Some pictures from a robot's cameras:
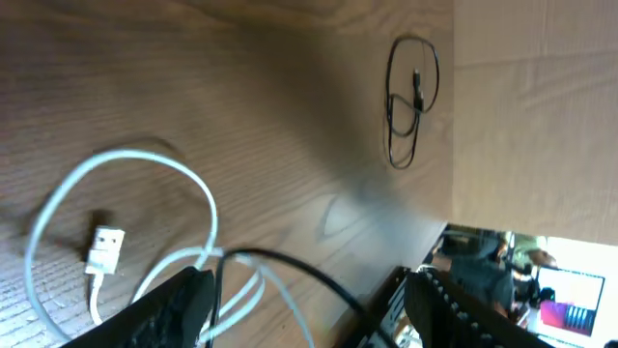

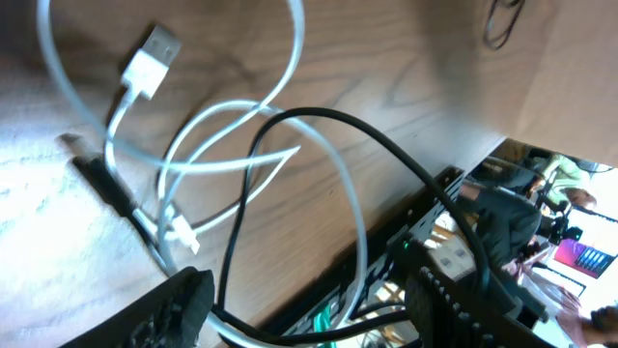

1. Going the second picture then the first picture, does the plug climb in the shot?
no
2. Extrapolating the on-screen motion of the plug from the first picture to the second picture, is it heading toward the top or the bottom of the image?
the top
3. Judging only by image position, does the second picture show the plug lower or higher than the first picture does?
higher
